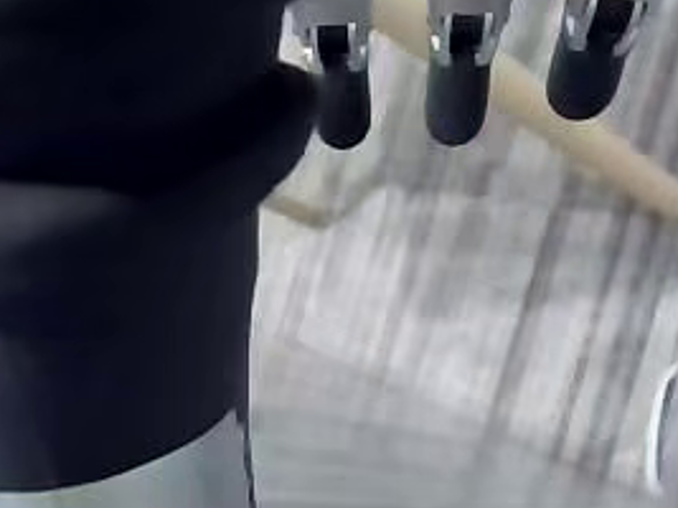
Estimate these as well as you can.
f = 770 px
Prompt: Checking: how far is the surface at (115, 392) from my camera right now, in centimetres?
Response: 6.7 cm.

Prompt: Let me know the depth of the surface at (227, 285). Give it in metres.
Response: 0.071 m.

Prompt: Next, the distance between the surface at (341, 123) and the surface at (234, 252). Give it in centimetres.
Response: 12.7 cm.

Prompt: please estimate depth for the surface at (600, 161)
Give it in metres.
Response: 0.507 m.

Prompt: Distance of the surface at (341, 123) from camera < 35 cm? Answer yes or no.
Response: Yes.

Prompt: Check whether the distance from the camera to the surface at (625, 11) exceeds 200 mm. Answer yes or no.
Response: No.

